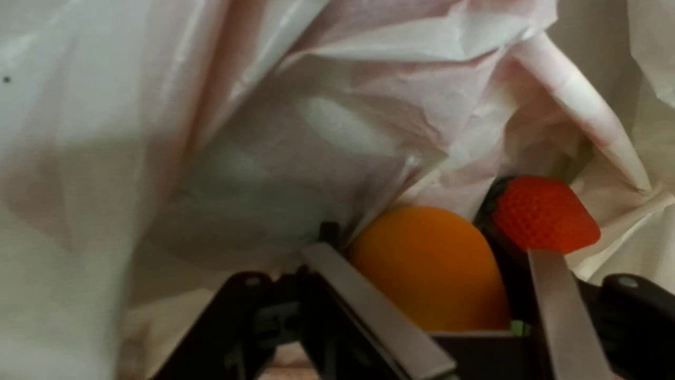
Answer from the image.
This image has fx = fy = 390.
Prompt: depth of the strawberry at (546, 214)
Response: ~6.8 in

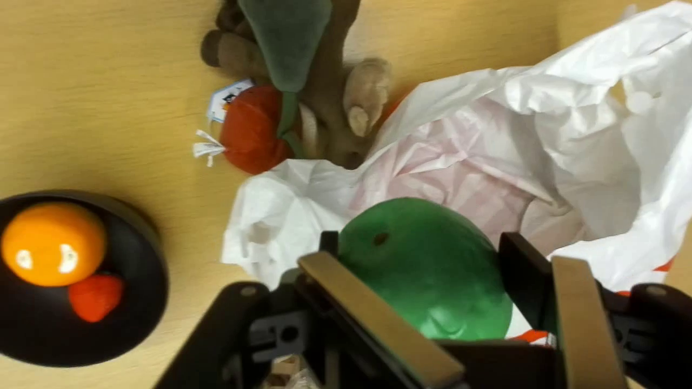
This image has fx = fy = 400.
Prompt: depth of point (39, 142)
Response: ~14.3 in

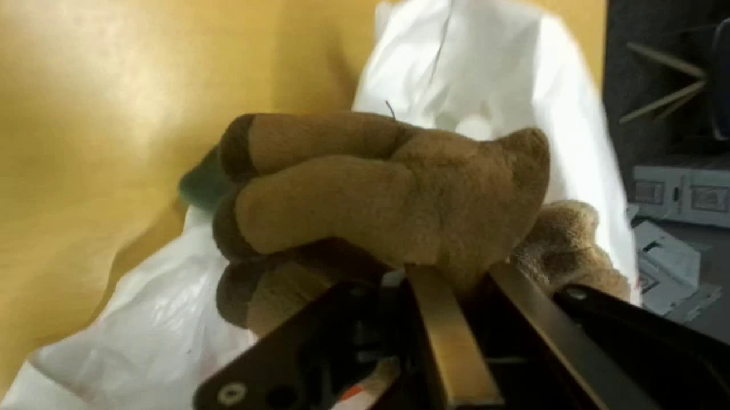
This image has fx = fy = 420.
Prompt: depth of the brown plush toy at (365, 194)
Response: ~4.8 in

